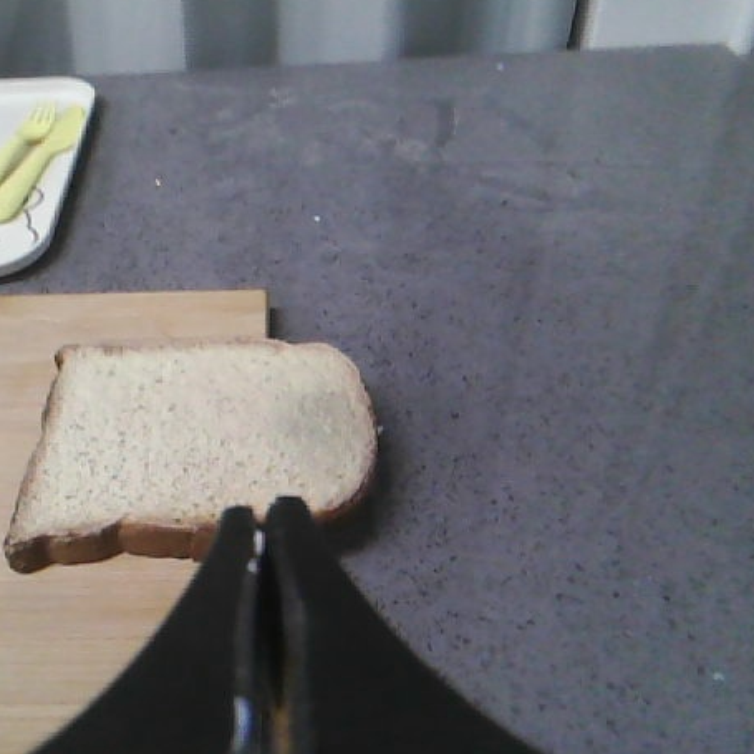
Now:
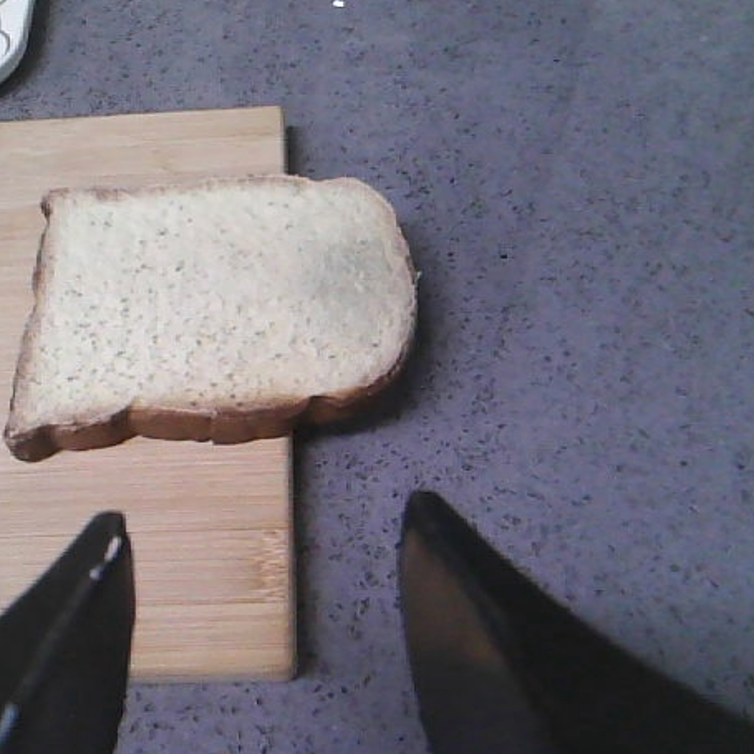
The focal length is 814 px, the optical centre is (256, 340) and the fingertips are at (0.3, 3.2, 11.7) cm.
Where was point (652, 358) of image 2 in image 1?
[585, 504]
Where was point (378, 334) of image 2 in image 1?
[342, 468]
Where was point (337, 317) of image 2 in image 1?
[307, 452]
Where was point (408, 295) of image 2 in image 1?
[369, 436]
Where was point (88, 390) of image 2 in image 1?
[83, 507]
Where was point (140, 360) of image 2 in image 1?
[131, 483]
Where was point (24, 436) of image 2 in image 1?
[22, 545]
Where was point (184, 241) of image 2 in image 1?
[177, 388]
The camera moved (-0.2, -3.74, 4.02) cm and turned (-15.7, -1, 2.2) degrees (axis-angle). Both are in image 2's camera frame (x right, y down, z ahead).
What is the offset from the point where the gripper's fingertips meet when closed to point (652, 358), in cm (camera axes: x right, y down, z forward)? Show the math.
In image 1: (585, 504)
Lens distortion: small
With the camera's turn undone = (585, 504) rotated by (15.7, 1, -2.2) degrees = (598, 266)
Parallax in y = 266 − 358 = -92 px
Pixels from centre = 266 − 340 = -74 px
Depth = (focal length × move down − pixels from centre × move ahead) / parallax = (814 × (-3.74) − (-74) × 4.02) / (-92) = (-3044.36 − (-297.48)) / (-92) = -2746.88 / (-92) = 29.9 cm
Right of the camera ≈ 14.3 cm
Down from the camera ≈ 0.7 cm
Offset = (right, down, depth) − fingertips = (14.3, 0.7, 29.9) − (0.3, 3.2, 11.7) = (14.0, -2.5, 18.2) cm
Is that point where the fingertips would close? no
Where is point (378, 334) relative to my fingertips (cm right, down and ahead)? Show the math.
In image 1: (342, 468)
Lens distortion: small
With the camera's turn undone = (342, 468) rotated by (15.7, 1, -2.2) degrees = (357, 240)
Parallax in y = 240 − 334 = -94 px
Pixels from centre = 240 − 340 = -100 px
Depth = (focal length × move down − pixels from centre × move ahead) / parallax = (814 × (-3.74) − (-100) × 4.02) / (-94) = (-3044.36 − (-402)) / (-94) = -2642.36 / (-94) = 28.1 cm
Right of the camera = (x − centre x) × depth / focal length = (378 − 256) × 28.1 / 814 = 4.2 cm
Down from the camera = (y − centre y) × depth / focal length = (334 − 340) × 28.1 / 814 = -0.2 cm
Offset = (right, down, depth) − fingertips = (4.2, -0.2, 28.1) − (0.3, 3.2, 11.7) = (3.9, -3.4, 16.4) cm
Is that point where the fingertips would close? no
